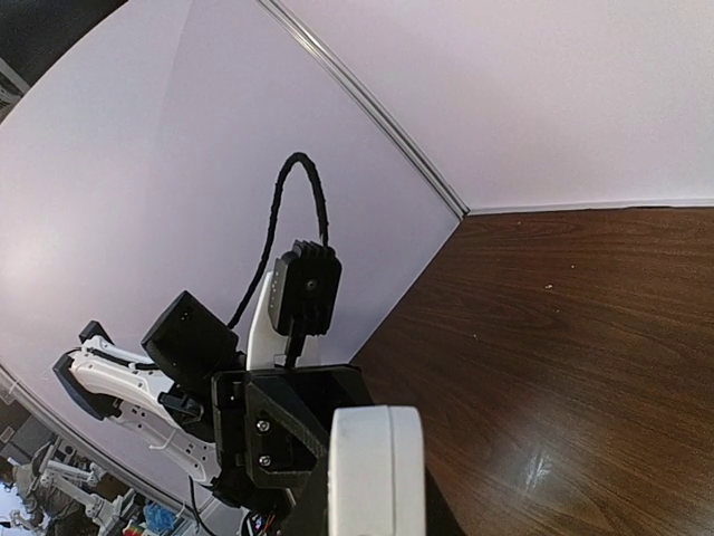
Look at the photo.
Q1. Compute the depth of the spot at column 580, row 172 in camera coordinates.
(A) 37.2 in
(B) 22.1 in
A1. (B) 22.1 in

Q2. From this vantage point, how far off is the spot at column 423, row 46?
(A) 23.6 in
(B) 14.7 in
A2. (A) 23.6 in

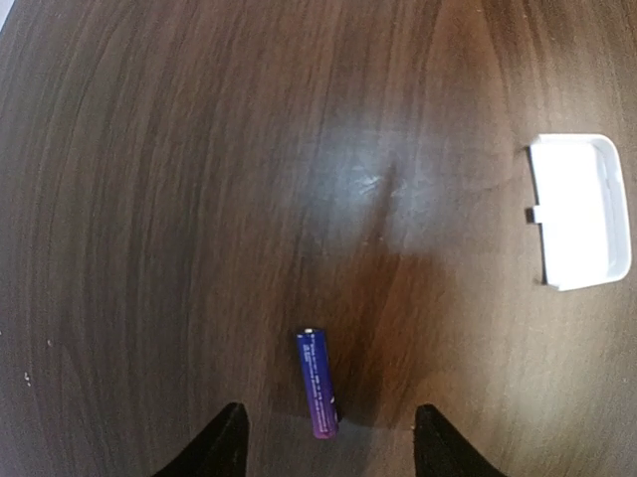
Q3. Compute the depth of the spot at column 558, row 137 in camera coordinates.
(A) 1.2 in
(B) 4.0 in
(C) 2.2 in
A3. (B) 4.0 in

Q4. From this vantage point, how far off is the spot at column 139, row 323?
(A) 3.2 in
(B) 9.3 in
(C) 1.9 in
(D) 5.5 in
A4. (D) 5.5 in

